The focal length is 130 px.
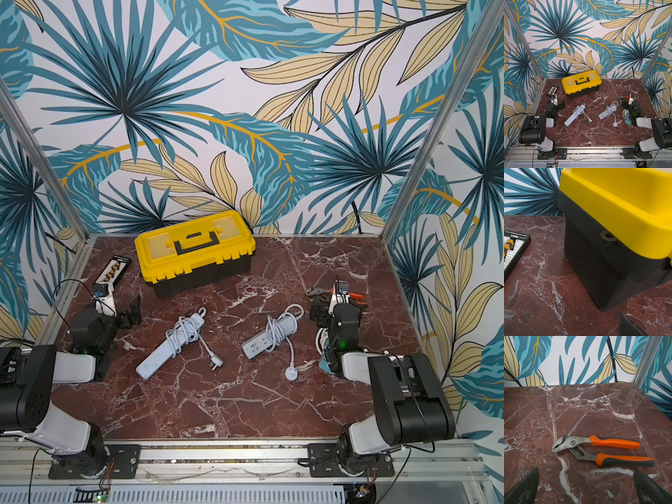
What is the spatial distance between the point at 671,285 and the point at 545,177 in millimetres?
390

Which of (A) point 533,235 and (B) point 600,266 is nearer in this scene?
(B) point 600,266

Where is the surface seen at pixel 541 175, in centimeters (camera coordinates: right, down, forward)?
(-13.8, -21.2, 35.4)

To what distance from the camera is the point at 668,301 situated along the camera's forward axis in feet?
0.871

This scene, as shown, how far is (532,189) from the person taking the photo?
1.209 feet

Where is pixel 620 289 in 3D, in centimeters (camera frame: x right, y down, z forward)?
(3.5, 4.1, 16.8)

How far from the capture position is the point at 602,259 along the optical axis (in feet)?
0.558

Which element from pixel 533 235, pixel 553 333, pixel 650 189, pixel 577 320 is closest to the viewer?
pixel 650 189

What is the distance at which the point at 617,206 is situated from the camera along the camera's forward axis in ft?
0.387

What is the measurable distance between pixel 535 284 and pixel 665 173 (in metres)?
0.212

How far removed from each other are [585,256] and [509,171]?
13.22 inches

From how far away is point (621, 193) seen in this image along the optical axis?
126mm

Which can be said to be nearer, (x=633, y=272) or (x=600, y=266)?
(x=633, y=272)

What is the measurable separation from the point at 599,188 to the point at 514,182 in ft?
1.094

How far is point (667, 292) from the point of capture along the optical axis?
0.280 metres

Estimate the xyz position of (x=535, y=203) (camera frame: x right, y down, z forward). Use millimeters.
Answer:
(-174, -151, 397)

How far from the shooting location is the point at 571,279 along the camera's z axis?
24.4 cm

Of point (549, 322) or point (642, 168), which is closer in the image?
point (642, 168)

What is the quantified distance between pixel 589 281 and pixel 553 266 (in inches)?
3.30

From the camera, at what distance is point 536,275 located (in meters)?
0.230

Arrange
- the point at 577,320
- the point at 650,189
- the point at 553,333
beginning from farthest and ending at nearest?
the point at 577,320
the point at 553,333
the point at 650,189

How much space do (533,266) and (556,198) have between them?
9.96 inches

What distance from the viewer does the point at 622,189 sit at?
12.4cm
